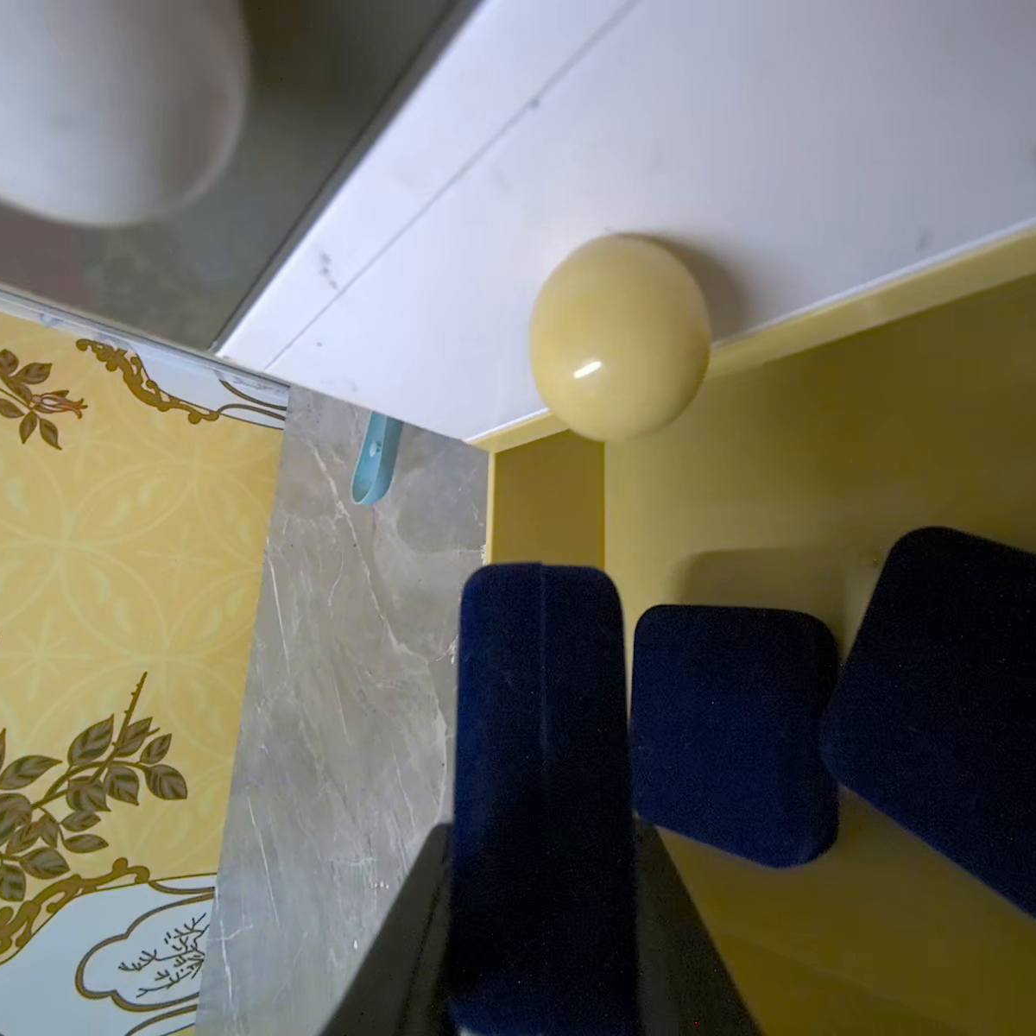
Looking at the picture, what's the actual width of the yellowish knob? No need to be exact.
3cm
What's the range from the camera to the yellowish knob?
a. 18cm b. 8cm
b
